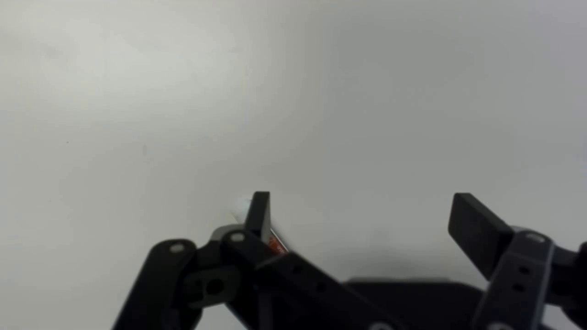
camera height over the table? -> 11.0 inches
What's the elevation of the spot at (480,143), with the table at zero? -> 0.0 inches
